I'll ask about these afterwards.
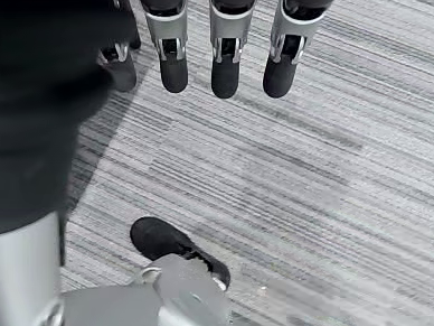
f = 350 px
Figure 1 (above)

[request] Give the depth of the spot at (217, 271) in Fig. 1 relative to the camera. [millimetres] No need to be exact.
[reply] 562
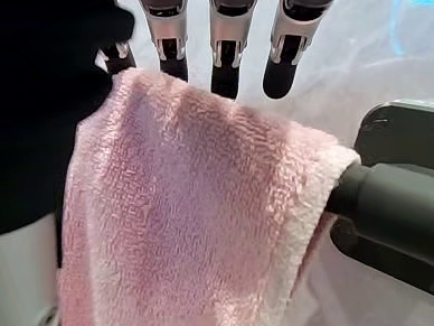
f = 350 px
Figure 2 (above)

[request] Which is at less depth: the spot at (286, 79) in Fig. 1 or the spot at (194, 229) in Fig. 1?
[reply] spot at (286, 79) in Fig. 1
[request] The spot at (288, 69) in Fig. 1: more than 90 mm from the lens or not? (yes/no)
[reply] Yes
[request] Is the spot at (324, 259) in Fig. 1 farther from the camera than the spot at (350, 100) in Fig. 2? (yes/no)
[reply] Yes
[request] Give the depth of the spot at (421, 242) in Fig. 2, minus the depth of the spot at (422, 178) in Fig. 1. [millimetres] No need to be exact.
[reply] -513
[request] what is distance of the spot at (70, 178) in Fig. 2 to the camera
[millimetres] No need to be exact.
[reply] 165
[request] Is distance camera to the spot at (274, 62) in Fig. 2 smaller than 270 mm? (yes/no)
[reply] Yes
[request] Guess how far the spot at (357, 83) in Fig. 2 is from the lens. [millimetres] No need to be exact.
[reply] 196
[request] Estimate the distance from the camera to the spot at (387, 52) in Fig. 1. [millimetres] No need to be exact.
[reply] 674
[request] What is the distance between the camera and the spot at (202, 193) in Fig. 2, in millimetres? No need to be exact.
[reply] 135
